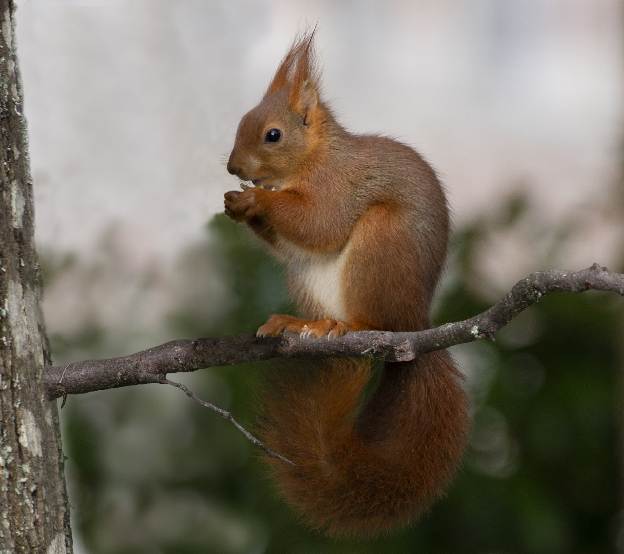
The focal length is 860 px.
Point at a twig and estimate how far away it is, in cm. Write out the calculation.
Location: (227, 418)
Endpoints: (163, 378), (296, 467)
Size in pixels = sqrt((296 - 163)^2 + (467 - 378)^2) = 160 px
Real size: about 8.9 cm
Distance from the camera = focal length * real size / size in pixels = 860 * 8.9 / 160 = 47.8 cm
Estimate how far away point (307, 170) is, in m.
0.600
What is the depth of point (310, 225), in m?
0.578
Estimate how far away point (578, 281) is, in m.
0.432
